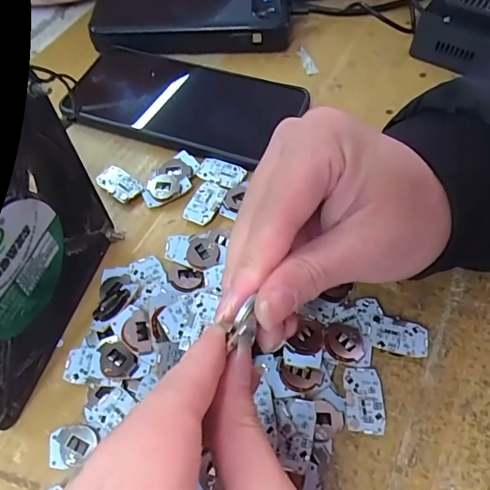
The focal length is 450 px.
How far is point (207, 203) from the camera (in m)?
0.270
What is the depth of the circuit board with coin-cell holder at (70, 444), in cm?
20.6
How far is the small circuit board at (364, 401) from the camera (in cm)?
20.9
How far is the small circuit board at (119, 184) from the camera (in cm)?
28.5
